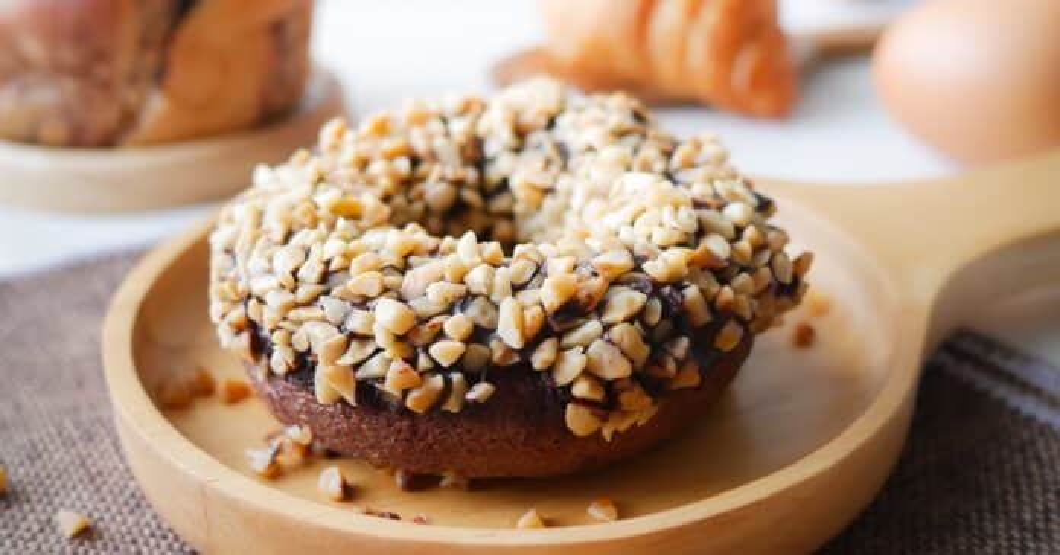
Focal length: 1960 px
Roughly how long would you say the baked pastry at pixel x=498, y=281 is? Around 8.3 centimeters.
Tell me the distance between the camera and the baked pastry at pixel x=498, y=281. Around 26.4 centimeters.
